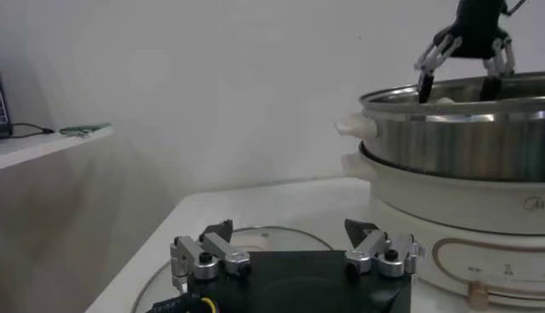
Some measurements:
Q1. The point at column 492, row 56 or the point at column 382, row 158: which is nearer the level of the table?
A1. It's the point at column 382, row 158.

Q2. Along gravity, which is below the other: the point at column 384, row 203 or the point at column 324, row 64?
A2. The point at column 384, row 203 is lower.

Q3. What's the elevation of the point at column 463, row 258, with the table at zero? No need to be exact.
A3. Its height is 6 cm.

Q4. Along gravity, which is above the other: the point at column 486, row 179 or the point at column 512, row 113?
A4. It's the point at column 512, row 113.

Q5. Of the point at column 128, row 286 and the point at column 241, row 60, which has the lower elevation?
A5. It's the point at column 128, row 286.

